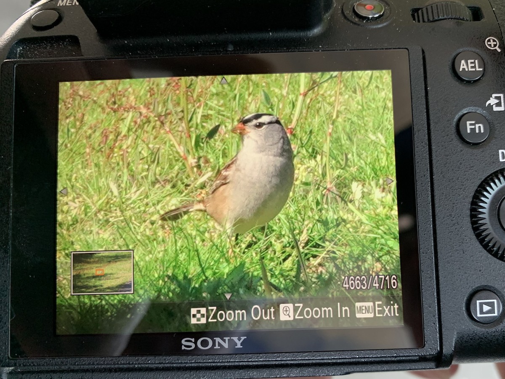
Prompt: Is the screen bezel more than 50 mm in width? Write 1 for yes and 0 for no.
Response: 1

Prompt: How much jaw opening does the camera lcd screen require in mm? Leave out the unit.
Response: 65

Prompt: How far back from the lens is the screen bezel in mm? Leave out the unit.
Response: 124

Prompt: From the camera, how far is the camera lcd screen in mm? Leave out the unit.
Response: 125

